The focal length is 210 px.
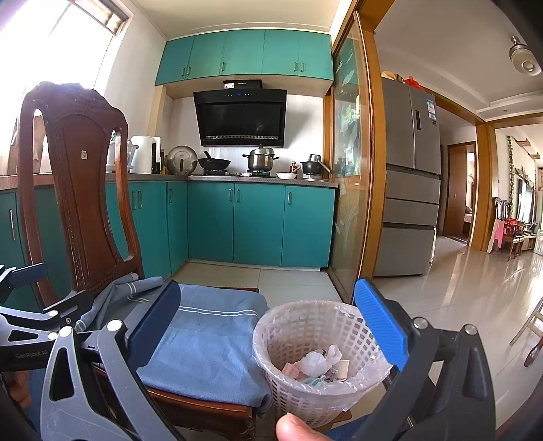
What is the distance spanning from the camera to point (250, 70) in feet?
5.312

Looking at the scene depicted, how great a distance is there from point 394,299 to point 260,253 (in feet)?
3.916

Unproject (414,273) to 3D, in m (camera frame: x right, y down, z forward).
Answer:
(1.395, 0.517, 1.650)

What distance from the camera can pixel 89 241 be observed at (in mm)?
369

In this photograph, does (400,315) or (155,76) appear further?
(155,76)

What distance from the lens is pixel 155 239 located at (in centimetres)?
124.0

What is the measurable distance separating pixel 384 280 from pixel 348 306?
1.478 m

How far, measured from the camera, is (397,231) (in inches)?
61.86

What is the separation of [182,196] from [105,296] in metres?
1.363

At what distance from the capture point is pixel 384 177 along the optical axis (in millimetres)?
1210

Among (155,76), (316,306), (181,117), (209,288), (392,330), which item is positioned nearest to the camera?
(392,330)

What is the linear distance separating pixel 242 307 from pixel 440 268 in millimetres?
2476

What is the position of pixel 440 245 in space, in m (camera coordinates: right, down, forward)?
(2.952, 0.427, 2.755)

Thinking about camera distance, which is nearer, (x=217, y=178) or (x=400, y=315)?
(x=400, y=315)

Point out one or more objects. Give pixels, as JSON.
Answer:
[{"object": "tiled floor", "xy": [442, 306]}, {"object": "white lattice wastebasket", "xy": [316, 398]}, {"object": "clear plastic liner", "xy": [347, 308]}]

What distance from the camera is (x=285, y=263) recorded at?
5.988 feet

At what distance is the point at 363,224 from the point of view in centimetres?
113.9

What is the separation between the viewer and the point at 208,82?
176.5 cm
